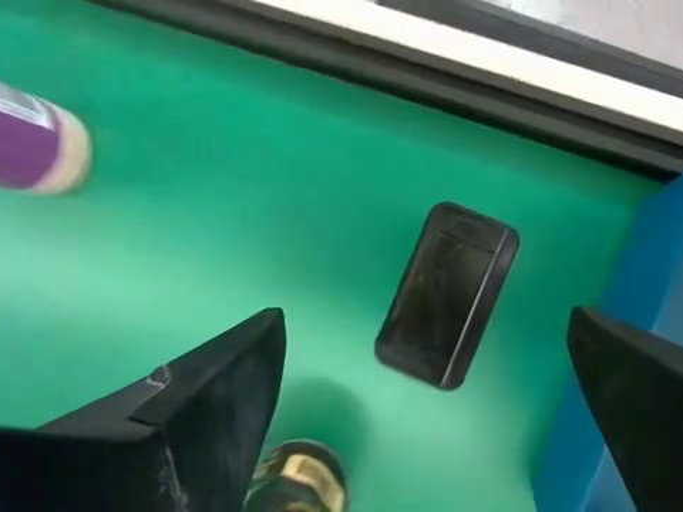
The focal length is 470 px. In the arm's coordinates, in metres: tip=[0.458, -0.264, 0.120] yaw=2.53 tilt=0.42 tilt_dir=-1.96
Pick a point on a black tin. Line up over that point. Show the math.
Black tin: at (448, 296)
Spot straight below the gripper: (440, 316)
Error right in the image ≈ 0.003 m
Error up in the image ≈ 0.006 m
Image right, in the arm's axes = (cos(yaw), sin(yaw)) = (cos(2.53), sin(2.53)) = (-0.819, 0.574)
Image up, in the arm's axes = (-sin(yaw), cos(yaw)) = (-0.574, -0.819)
Move = error right × image right + error up × image up = 0.003 × (-0.819, 0.574) + 0.006 × (-0.574, -0.819) = (-0.006, -0.003) m
Target = tip + move = (0.458, -0.264) + (-0.006, -0.003) = (0.452, -0.267) m
Distance to move = √((-0.006)² + (-0.003)²) = 0.007 m
Lined up already (within 0.02 m)? 0.007 < 0.02, so yes
